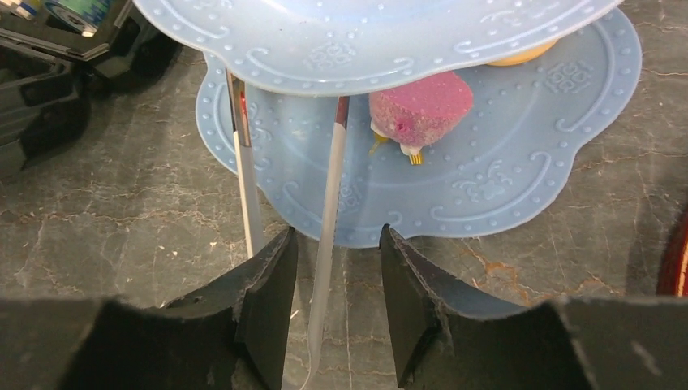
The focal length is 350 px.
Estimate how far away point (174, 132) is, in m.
0.247
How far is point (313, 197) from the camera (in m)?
0.205
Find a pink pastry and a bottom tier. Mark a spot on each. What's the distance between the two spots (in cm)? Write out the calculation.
Pink pastry: pixel (419, 109), depth: about 17.1 cm
Bottom tier: pixel (491, 176), depth: about 19.4 cm
Gap across the image: about 5.5 cm
Depth gap = 19.4 - 17.1 = 2.3 cm
Total distance = sqrt(gap across the image^2 + depth gap^2) = sqrt(5.5^2 + 2.3^2) = 6.0 cm
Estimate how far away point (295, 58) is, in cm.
11.0
